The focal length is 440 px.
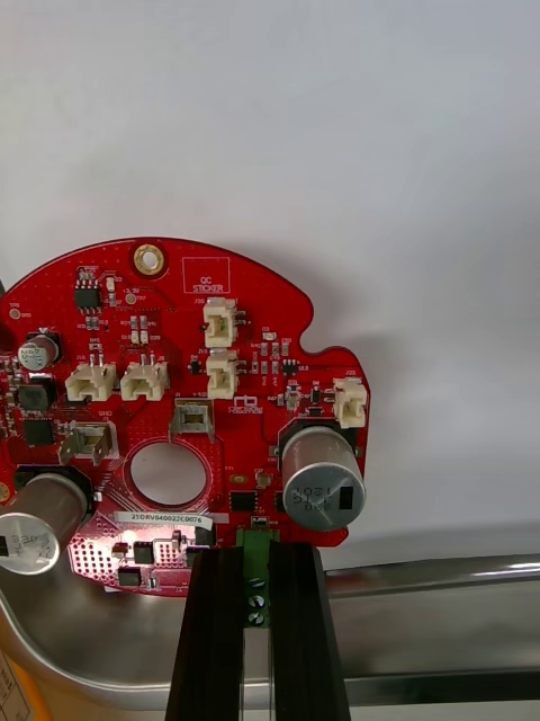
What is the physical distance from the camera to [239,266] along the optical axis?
0.091m

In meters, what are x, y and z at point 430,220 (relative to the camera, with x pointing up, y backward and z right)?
(0.031, -0.106, 0.041)

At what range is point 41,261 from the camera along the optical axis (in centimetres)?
11.8

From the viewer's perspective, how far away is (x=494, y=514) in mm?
130

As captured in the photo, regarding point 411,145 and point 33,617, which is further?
point 33,617

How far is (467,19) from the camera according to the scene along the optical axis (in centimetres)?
9.3

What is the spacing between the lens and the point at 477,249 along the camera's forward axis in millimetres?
107

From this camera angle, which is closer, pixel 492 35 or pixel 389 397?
pixel 492 35

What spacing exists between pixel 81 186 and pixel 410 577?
5.70 inches

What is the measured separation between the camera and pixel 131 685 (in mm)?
130

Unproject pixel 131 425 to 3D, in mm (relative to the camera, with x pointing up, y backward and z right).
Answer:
(-18, -103, -30)

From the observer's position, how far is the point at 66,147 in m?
0.108

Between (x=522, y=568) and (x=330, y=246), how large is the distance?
10.9 cm

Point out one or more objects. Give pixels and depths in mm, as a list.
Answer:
- round red circuit board (191, 406): 100 mm
- metal tray (449, 580): 130 mm

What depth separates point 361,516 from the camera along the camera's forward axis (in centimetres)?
13.4

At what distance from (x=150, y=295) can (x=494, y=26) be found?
9.2 centimetres
